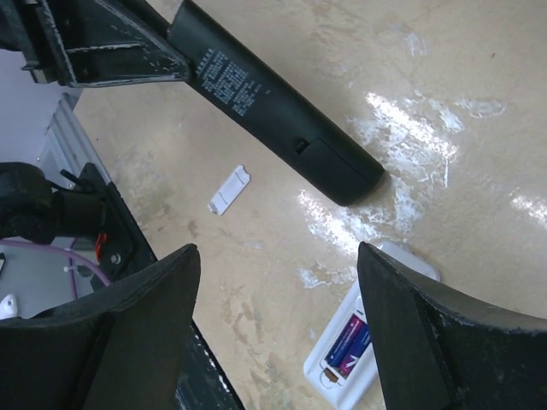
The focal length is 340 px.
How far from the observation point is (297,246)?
0.308m

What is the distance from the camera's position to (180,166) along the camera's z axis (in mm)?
415

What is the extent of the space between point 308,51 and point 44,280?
0.585 m

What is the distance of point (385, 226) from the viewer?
0.263 metres

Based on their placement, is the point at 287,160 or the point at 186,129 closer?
the point at 287,160

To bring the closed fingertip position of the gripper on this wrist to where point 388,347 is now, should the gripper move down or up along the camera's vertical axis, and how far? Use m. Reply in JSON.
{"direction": "down", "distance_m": 0.026}

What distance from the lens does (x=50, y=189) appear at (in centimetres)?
41.7

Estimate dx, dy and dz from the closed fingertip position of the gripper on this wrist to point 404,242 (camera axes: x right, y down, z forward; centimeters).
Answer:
(9.5, 0.6, 10.4)

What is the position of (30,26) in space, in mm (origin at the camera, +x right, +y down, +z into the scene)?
(-158, -117, 210)

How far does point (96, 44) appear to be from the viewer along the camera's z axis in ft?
0.721

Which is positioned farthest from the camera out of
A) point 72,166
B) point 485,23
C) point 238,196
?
point 72,166

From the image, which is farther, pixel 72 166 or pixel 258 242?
pixel 72 166

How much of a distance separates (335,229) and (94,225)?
350 mm

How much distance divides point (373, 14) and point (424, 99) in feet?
0.313

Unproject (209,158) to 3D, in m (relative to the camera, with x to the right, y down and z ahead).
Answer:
(-0.081, -0.059, 0.386)

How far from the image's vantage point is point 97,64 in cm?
22.9

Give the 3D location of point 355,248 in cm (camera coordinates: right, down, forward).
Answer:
(6.2, 3.2, 27.5)

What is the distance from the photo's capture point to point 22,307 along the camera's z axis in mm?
627

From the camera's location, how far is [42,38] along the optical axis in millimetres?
218

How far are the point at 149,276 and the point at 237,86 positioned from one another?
0.537 feet

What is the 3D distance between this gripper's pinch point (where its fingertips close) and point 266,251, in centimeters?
17.9

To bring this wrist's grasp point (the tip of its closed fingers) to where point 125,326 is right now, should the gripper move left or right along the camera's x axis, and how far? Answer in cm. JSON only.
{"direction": "left", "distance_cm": 3.6}

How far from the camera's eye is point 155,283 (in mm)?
99

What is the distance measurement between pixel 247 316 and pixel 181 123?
250mm

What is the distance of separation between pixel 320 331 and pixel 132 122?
399 millimetres

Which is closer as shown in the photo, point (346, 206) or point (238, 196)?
point (346, 206)

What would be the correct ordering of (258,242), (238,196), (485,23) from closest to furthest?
(485,23), (258,242), (238,196)
